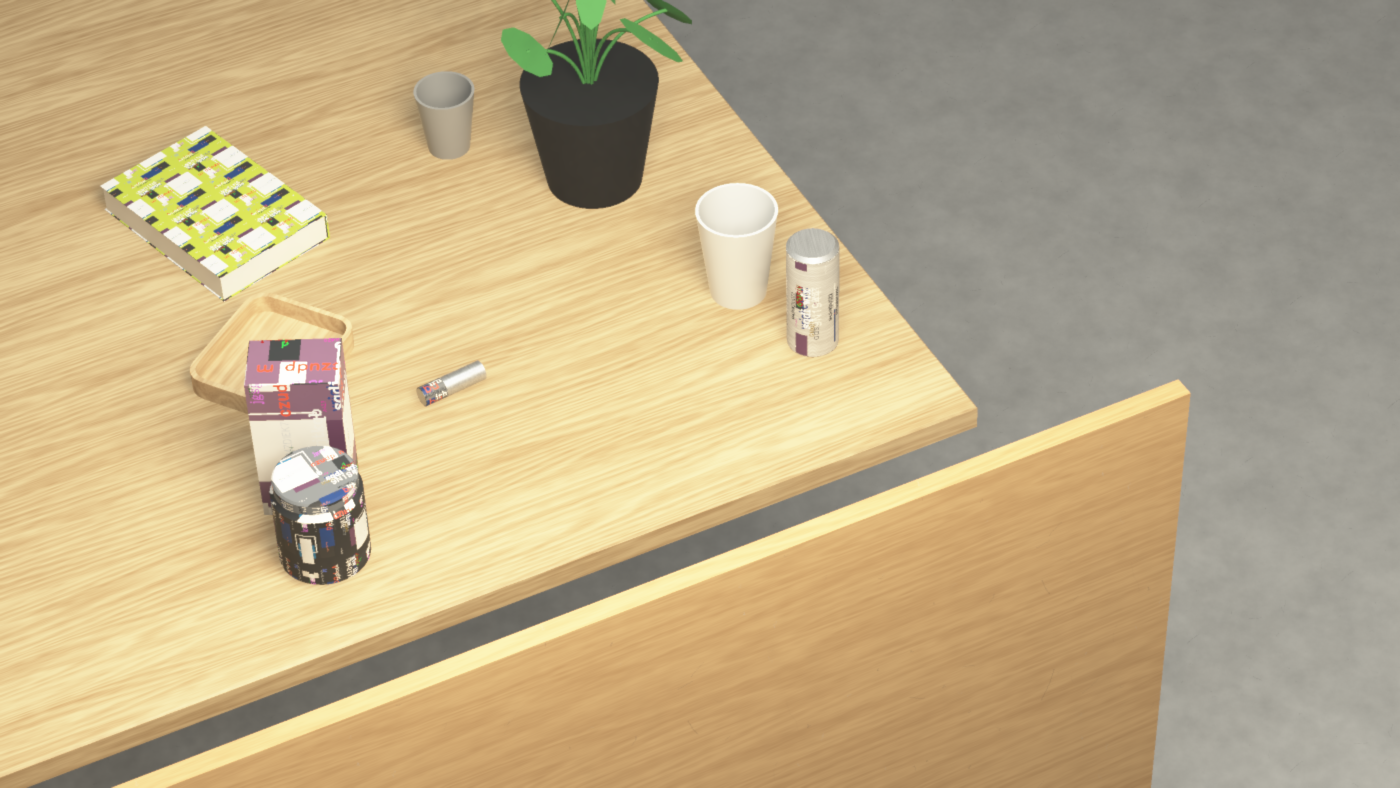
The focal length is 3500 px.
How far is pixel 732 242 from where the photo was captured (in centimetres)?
352.0

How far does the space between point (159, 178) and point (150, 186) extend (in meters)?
0.01

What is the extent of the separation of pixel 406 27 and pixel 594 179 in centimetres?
39.8

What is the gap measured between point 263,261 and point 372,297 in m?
0.12

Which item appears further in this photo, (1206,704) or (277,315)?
(1206,704)

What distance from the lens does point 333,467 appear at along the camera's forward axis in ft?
10.79

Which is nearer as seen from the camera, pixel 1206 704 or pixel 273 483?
pixel 273 483

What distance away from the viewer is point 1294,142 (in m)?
4.85

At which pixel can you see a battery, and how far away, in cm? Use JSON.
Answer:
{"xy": [451, 383], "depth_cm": 350.3}

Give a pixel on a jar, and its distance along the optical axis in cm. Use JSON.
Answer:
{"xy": [320, 515], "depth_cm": 326.6}

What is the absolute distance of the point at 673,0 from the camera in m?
5.11

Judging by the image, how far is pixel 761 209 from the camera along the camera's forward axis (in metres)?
3.58

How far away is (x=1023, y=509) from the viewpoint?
10.032 feet

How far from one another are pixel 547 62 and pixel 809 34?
149.3cm

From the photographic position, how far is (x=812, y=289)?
3.47 meters

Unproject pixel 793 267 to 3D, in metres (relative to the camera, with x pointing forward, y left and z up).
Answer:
(3.465, -0.093, 0.125)

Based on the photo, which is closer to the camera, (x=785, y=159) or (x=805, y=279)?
(x=805, y=279)

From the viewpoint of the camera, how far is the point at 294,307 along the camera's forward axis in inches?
141.24

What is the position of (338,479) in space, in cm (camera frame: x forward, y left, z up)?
(327.8, 33.9, -8.0)
